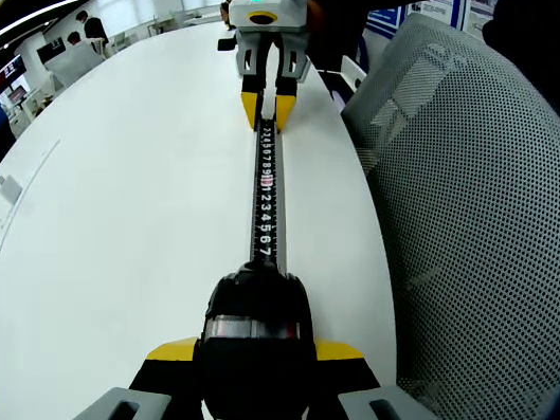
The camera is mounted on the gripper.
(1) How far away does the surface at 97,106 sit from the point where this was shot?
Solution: 376 mm
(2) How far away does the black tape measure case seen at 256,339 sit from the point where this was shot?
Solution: 71 mm
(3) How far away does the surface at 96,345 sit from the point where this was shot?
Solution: 117 mm
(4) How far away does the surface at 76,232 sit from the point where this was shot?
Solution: 180 mm
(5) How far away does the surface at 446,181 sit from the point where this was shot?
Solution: 162 mm
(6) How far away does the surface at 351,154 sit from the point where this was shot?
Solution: 249 mm
